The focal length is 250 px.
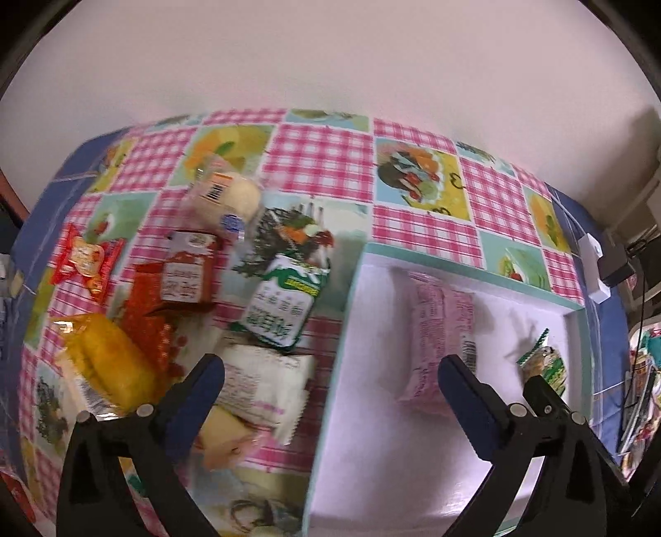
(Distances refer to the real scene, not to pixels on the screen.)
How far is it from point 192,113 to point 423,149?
0.362m

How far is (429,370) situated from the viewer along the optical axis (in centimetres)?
14.8

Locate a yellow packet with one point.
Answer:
(105, 364)

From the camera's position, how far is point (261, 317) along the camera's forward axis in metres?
0.166

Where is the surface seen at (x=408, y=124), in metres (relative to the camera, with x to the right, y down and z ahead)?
(0.117, -0.234, 0.309)

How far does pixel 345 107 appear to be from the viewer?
0.299 metres

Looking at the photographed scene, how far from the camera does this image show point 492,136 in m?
0.288

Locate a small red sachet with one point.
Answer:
[85, 262]

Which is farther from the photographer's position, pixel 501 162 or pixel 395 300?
pixel 501 162

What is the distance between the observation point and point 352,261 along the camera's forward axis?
21.7cm

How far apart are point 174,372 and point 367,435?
153 mm

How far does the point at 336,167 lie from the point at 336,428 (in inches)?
9.90

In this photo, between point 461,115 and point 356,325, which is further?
point 461,115

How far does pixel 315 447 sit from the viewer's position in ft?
0.502

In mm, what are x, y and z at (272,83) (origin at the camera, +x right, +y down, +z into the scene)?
(-81, -285, 272)

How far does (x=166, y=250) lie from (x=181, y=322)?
78 millimetres

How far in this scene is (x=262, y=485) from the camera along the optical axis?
136 millimetres

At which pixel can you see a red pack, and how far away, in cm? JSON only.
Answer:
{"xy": [186, 277], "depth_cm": 16.9}

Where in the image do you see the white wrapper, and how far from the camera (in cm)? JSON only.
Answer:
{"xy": [265, 386], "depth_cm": 15.1}

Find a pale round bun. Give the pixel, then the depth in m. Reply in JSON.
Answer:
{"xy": [229, 196], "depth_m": 0.183}

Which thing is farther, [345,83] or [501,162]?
[501,162]

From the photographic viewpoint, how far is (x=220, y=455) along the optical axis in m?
0.123

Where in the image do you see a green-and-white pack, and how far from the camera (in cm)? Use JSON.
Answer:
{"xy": [285, 308], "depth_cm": 17.0}
